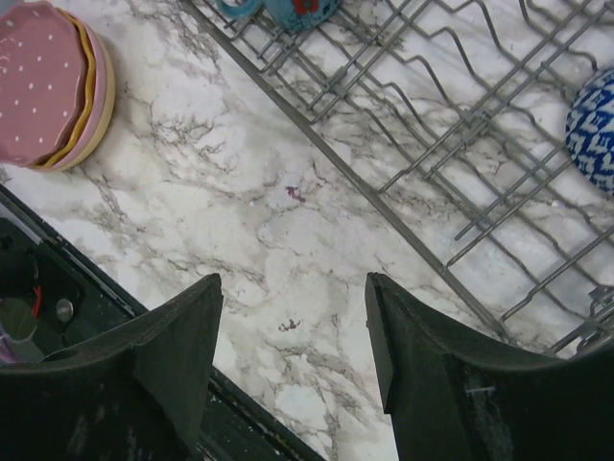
the blue-white patterned bowl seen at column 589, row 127 forward distance from tips along the tool axis (millimetres) = 145
distance from fingertips to the blue mug seen at column 295, row 14 (millimetres) = 298
sideways move to the blue-white patterned bowl (millimetres; count right as positive) = 205
